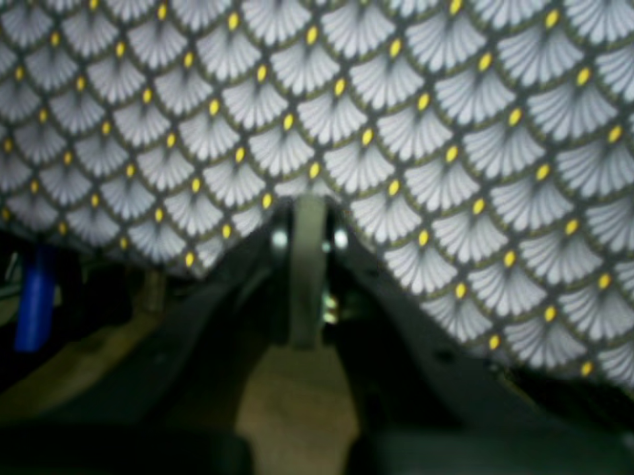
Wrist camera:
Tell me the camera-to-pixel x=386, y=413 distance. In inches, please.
Around 2.9 in.
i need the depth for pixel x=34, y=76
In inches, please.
Around 7.5 in.
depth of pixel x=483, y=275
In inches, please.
Around 6.8 in.
